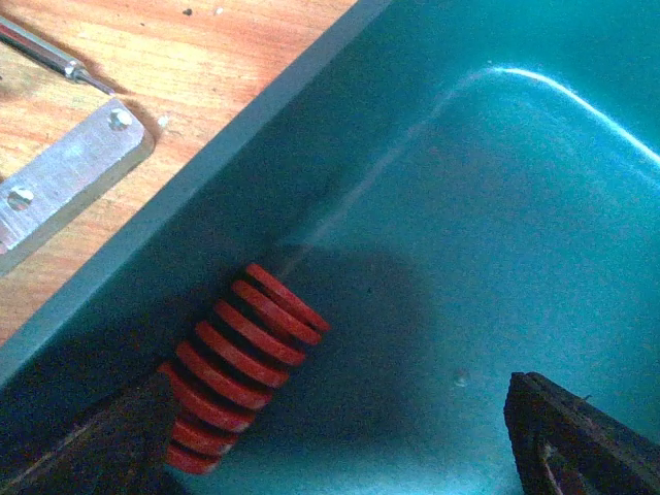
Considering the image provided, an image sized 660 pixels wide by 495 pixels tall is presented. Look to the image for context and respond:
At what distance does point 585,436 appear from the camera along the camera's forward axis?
6.2 cm

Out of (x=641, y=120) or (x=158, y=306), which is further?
(x=641, y=120)

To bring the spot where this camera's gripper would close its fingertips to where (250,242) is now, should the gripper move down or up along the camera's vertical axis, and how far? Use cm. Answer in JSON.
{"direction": "up", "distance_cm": 3.6}

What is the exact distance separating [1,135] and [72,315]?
0.385 ft

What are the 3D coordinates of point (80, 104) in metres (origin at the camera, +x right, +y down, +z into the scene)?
(-0.092, -0.053, 0.143)

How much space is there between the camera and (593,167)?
0.144m

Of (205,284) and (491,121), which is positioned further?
(491,121)

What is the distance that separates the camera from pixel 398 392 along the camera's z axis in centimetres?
12.7

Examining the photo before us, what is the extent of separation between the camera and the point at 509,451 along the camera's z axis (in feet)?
0.410

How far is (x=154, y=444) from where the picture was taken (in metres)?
0.084

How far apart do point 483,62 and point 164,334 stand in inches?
5.44

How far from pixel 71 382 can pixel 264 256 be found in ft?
0.192

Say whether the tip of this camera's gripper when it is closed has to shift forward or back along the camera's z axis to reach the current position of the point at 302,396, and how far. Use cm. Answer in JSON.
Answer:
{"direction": "forward", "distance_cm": 3.0}

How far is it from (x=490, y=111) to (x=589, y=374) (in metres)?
0.097

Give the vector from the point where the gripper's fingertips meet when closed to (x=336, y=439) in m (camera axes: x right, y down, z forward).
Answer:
(-0.001, 0.024, 0.028)

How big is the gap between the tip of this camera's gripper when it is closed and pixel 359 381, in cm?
3.3

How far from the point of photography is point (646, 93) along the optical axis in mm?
134

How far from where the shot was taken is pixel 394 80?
11.1 centimetres

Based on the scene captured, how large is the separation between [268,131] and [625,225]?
0.437ft

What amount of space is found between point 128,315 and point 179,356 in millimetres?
31

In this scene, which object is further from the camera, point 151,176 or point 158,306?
point 151,176

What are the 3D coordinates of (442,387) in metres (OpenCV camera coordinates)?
(0.034, 0.043, 0.128)

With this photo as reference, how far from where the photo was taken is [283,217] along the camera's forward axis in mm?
112

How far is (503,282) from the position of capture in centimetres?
13.6

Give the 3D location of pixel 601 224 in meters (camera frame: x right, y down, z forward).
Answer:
(0.094, -0.010, 0.141)
